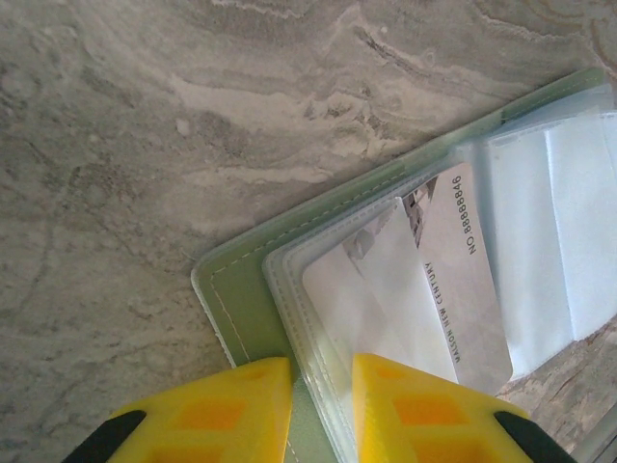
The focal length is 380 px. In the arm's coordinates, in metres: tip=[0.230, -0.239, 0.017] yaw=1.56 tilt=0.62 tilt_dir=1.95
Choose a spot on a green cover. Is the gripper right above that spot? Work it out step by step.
Green cover: pixel (246, 288)
Going straight down, the gripper lands at: (314, 371)
Gap right in the picture ~ -0.015 m
Gap up in the picture ~ 0.024 m
Picture right, in the arm's axes = (cos(yaw), sin(yaw)) = (cos(1.56), sin(1.56)) = (0.011, 1.000)
Picture up, in the arm's axes = (-sin(yaw), cos(yaw)) = (-1.000, 0.011)
Move = gap right * picture right + gap up * picture up = -0.015 * (0.011, 1.000) + 0.024 * (-1.000, 0.011) = (-0.024, -0.015) m
New position = tip + move = (0.230, -0.239) + (-0.024, -0.015) = (0.206, -0.254) m
Distance to move = sqrt((-0.024)**2 + (-0.015)**2) = 0.028 m
Lined up (within 0.02 m)? 0.028 >= 0.02, so no
